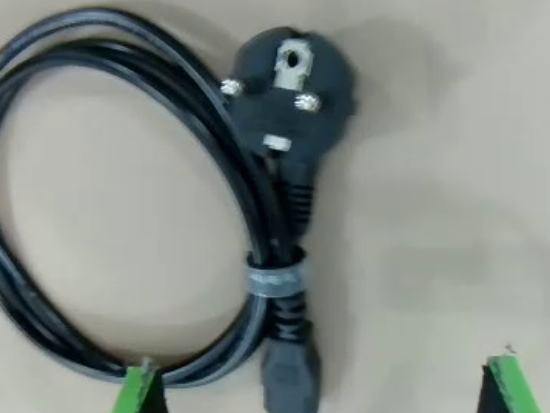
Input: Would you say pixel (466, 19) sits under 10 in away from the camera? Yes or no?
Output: yes
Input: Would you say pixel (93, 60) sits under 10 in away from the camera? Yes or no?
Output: yes
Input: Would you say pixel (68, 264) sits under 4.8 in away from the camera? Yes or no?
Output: no
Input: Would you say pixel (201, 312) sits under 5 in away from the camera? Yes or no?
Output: no
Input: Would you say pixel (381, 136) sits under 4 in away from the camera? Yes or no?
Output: no
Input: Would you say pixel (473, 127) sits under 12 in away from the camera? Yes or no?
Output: yes
